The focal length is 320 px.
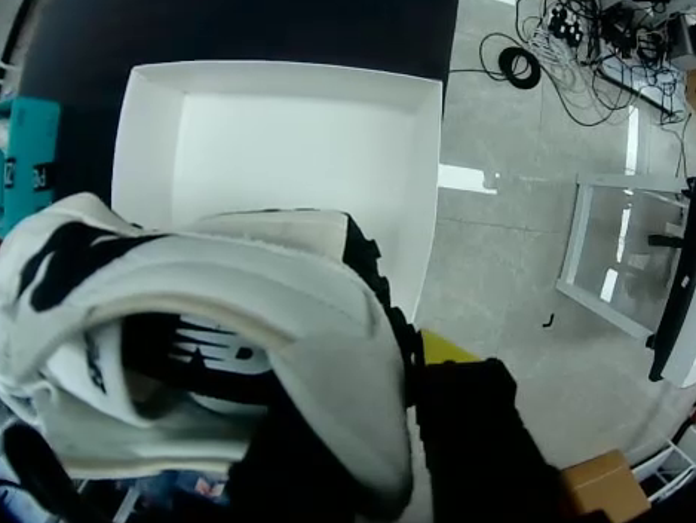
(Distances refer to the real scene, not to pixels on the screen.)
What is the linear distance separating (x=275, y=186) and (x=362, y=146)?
0.137 meters

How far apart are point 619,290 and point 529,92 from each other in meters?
1.133

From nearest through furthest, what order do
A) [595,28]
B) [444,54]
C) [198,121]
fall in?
[444,54]
[198,121]
[595,28]

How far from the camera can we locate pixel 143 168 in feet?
1.155

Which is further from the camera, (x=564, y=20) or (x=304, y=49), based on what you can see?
(x=564, y=20)

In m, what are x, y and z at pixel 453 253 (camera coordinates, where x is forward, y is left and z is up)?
(1.239, -0.433, 0.029)

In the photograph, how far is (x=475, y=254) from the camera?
1236 mm

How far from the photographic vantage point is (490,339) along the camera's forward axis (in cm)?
134.6

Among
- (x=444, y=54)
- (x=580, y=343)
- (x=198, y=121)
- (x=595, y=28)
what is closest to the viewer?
(x=444, y=54)

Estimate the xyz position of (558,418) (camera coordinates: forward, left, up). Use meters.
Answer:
(1.517, -1.308, -1.096)

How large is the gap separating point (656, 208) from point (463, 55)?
1.285 meters

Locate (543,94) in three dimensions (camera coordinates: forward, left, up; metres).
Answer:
(1.021, -0.844, 0.716)

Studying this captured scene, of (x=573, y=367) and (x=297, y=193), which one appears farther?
(x=573, y=367)

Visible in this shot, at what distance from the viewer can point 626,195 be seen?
1.058 meters

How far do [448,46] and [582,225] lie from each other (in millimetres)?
1198

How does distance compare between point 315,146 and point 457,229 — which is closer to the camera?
point 315,146

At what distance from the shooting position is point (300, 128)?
406 mm

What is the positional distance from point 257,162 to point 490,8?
1.304 m

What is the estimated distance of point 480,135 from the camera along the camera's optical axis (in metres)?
1.101

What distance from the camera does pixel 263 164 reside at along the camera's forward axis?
0.422 meters

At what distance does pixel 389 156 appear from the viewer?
0.409 m

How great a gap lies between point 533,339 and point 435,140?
145.9cm

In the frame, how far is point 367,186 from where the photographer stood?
42.2 centimetres
